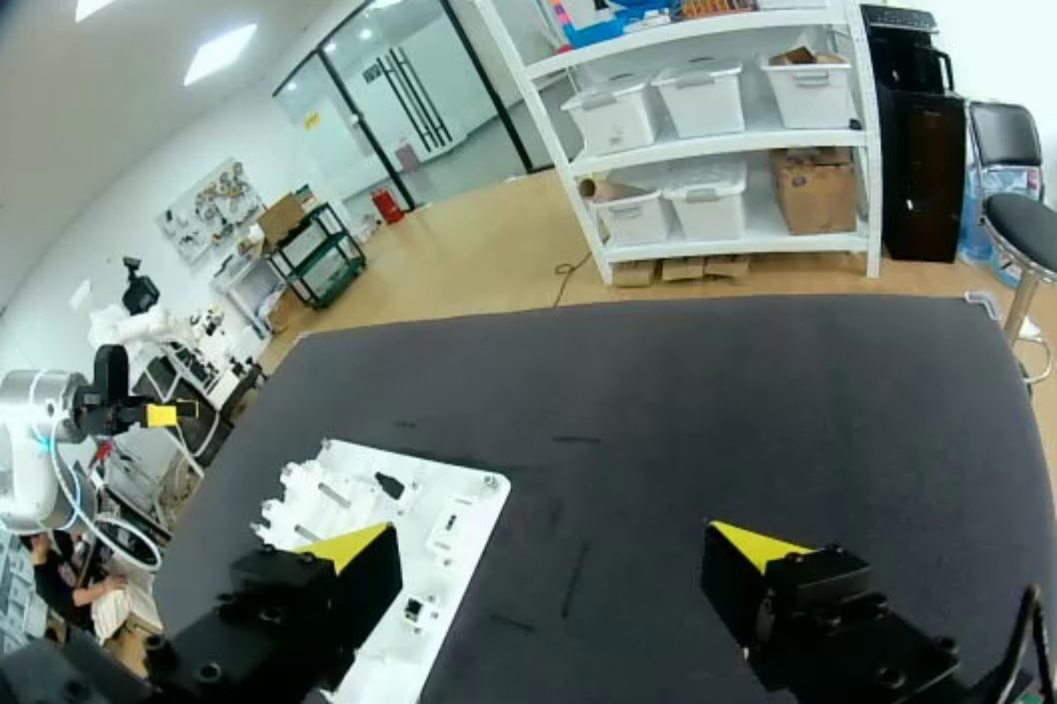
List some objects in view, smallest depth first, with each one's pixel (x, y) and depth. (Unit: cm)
- white storage bin: [815, 95], 85.5 cm
- blue plastic object: [613, 29], 93.5 cm
- white storage bin: [701, 97], 102.4 cm
- white metal shelf: [761, 135], 102.9 cm
- brown cardboard box: [815, 187], 111.1 cm
- white storage bin: [615, 115], 115.9 cm
- white storage bin: [707, 201], 128.7 cm
- white metal shelf: [767, 233], 131.8 cm
- brown cardboard box: [729, 267], 144.8 cm
- white storage bin: [629, 221], 147.4 cm
- brown cardboard box: [629, 275], 165.2 cm
- brown cardboard box: [287, 213], 275.8 cm
- red fire extinguisher: [391, 213], 350.5 cm

